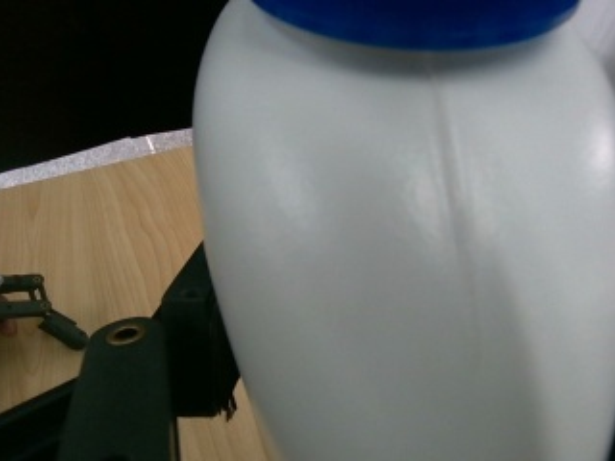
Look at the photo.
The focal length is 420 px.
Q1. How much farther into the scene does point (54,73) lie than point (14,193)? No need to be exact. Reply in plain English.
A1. The camera's distance to point (54,73) is greater than its distance to point (14,193) by 0.59m.

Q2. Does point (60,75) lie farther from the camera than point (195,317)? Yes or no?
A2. yes

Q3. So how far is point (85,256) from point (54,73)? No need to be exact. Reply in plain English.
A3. The estimated distance from point (54,73) to point (85,256) is 0.89m.

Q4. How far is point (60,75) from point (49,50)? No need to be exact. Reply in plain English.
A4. A straight line from point (60,75) to point (49,50) would be 0.06m long.

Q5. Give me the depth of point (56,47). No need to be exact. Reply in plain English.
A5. Along the camera's viewing axis, point (56,47) is 1.05m out.

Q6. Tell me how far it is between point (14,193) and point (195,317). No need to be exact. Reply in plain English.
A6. distance from point (14,193) to point (195,317) is roughly 0.53m

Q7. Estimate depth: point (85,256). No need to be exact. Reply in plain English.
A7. Measured from the camera, point (85,256) is 0.43m away.

